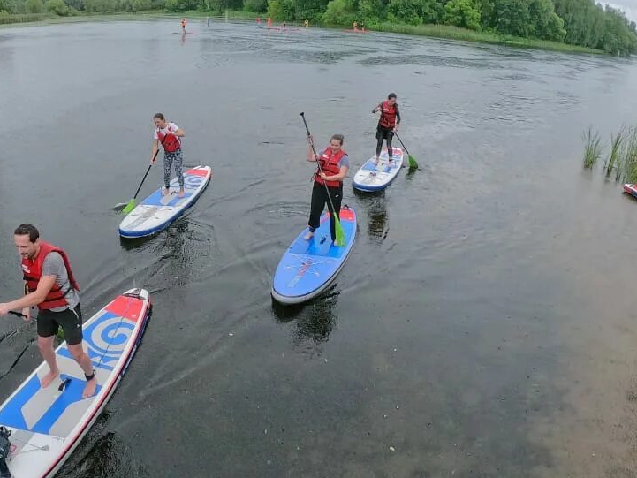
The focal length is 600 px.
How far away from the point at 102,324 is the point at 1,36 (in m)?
61.6

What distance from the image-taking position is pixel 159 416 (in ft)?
27.1

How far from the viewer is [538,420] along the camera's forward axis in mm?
9135

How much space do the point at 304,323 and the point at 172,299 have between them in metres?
2.44

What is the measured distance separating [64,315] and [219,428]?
8.40ft

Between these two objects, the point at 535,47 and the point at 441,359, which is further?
the point at 535,47

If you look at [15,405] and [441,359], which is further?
[441,359]

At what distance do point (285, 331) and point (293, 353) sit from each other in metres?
0.61

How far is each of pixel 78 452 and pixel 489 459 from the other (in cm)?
531

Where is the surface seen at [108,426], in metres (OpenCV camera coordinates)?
(-2.81, 2.47, 7.99)

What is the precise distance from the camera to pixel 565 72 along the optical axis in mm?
53609

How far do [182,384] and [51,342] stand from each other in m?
2.03

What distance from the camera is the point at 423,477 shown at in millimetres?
7914

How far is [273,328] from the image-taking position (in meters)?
10.5

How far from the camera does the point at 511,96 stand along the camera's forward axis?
36281mm

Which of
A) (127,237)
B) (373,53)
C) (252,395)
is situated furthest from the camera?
(373,53)

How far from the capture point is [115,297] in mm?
10660

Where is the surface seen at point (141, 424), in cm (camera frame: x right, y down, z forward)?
(-239, 247, 811)

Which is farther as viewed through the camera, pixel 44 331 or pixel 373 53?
pixel 373 53

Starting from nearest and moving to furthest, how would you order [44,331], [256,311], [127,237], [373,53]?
[44,331] → [256,311] → [127,237] → [373,53]

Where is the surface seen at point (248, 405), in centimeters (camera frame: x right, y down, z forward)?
(-101, 235, 867)

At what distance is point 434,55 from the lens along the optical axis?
55.7 metres

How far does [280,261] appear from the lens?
12077mm
